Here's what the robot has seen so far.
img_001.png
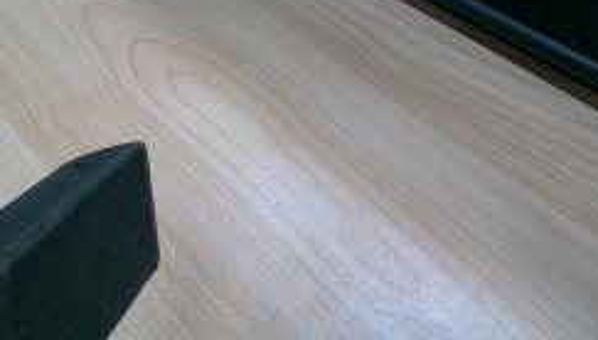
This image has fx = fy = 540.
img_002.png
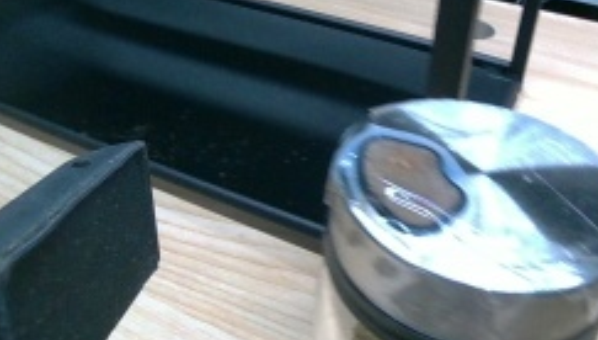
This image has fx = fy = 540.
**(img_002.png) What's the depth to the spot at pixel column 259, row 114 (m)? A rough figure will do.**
Its depth is about 0.31 meters.

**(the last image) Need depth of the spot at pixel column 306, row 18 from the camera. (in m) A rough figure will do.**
0.40 meters from the camera.

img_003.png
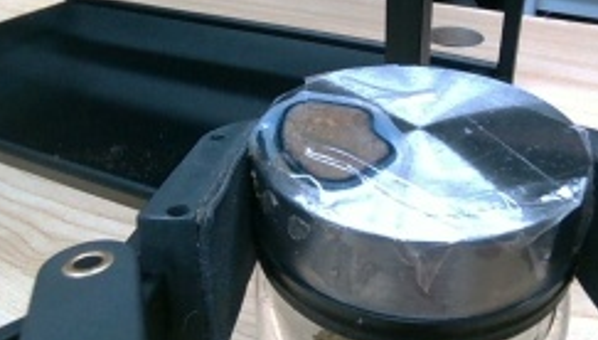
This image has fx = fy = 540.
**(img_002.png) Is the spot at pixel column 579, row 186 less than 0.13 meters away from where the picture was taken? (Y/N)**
Y

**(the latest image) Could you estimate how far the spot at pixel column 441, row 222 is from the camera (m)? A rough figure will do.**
0.07 meters from the camera.

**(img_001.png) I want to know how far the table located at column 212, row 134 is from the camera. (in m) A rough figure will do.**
It's 0.21 meters away.

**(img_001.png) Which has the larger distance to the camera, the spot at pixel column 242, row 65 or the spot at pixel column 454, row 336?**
I think the spot at pixel column 242, row 65.

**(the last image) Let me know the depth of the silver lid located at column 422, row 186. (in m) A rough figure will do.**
Close to 0.07 meters.

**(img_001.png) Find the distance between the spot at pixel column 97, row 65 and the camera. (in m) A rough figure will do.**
Roughly 0.23 meters.

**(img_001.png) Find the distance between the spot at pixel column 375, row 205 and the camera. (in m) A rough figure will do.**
About 0.19 meters from the camera.

